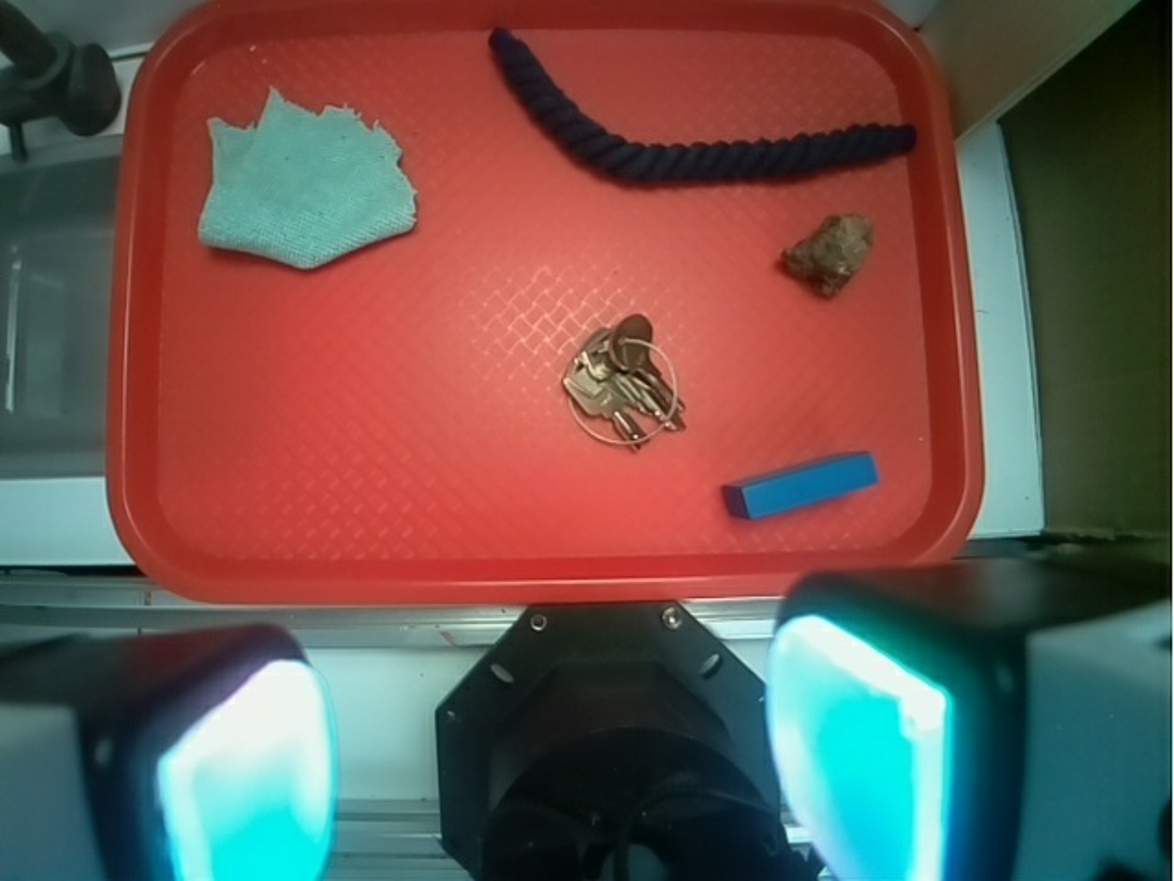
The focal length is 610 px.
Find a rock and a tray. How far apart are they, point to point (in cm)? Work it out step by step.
Rock: pixel (831, 254), depth ~ 27.1 cm
Tray: pixel (367, 498), depth ~ 28.6 cm
Offset across the image ~ 24.2 cm
Depth offset = 28.6 - 27.1 = 1.5 cm
Distance = sqrt(offset across the image**2 + depth offset**2) = sqrt(24.2**2 + 1.5**2) = 24.2 cm
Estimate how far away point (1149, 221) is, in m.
0.231
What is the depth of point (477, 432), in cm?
28.8
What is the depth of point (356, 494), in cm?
28.6
